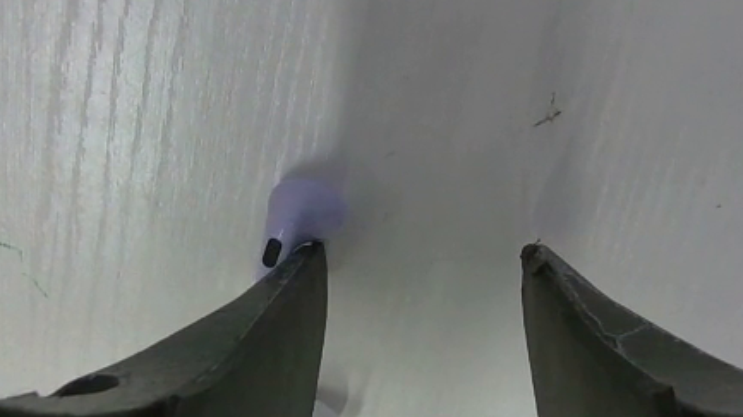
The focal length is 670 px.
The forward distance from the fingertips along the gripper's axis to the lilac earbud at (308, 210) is 0.8 centimetres.
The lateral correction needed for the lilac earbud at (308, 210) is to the left.
